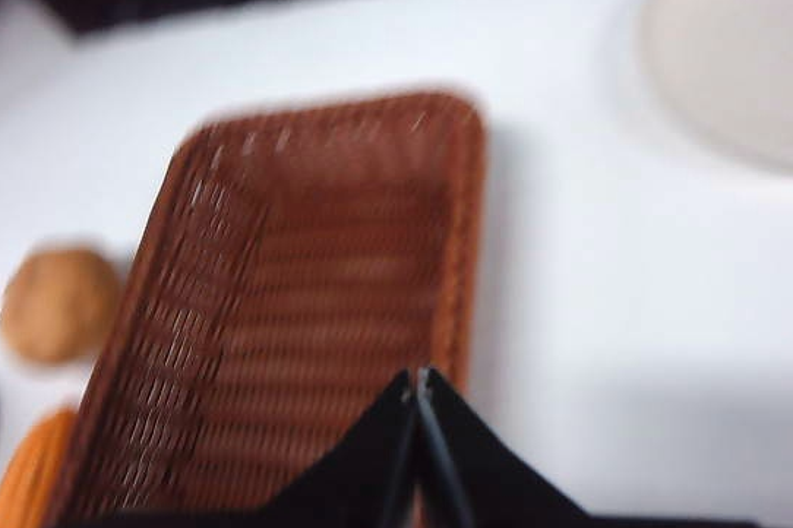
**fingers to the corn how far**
I'd put it at 28.5 cm.

